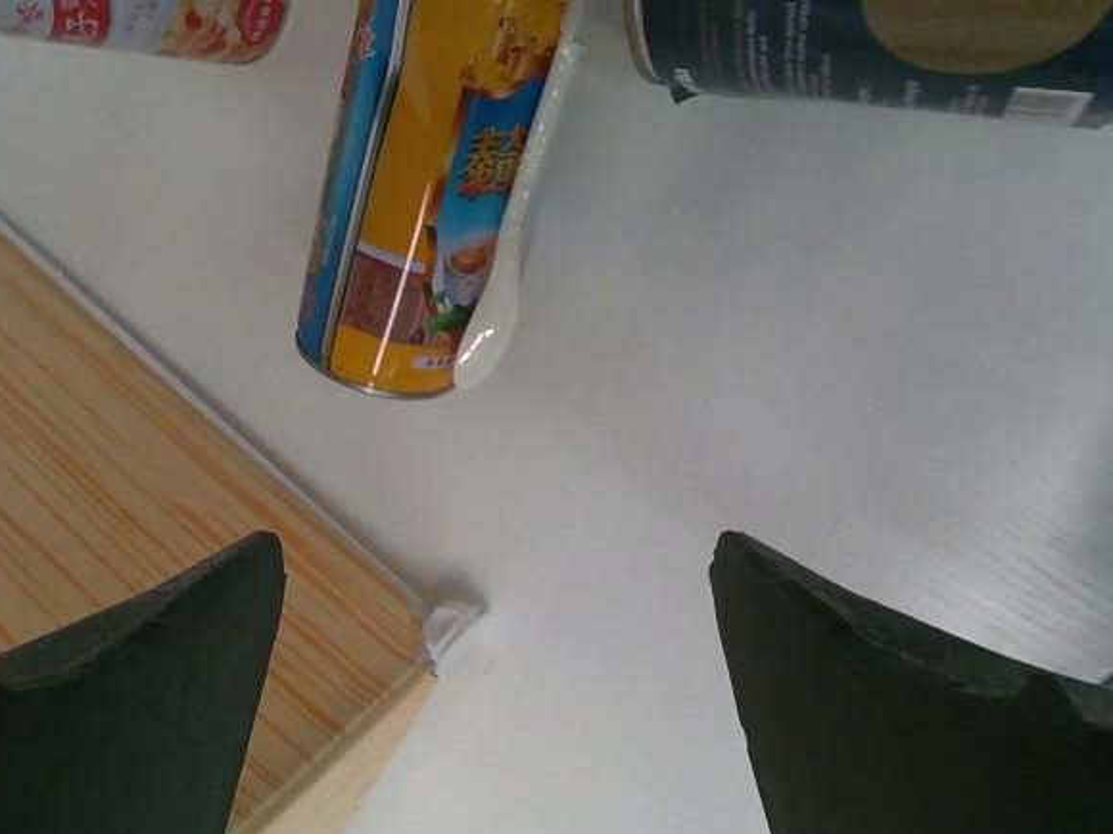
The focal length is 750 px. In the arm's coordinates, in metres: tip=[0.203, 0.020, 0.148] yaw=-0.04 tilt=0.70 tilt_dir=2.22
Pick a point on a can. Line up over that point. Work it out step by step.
Can: pixel (446, 75)
Going straight down, the gripper lands at: (685, 378)
Gap right in the image ~ -0.062 m
Gap up in the image ~ 0.094 m
Image right, in the arm's axes = (cos(yaw), sin(yaw)) = (cos(-0.04), sin(-0.04)) = (0.999, -0.040)
Image up, in the arm's axes = (-sin(yaw), cos(yaw)) = (0.040, 0.999)
Move = gap right * image right + gap up * image up = -0.062 * (0.999, -0.040) + 0.094 * (0.040, 0.999) = (-0.058, 0.096) m
New position = tip + move = (0.203, 0.020) + (-0.058, 0.096) = (0.145, 0.116) m
Length of the move = sqrt((-0.058)**2 + 0.096**2) = 0.112 m
Lined up before the move (within 0.02 m)? 0.112 >= 0.02, so no
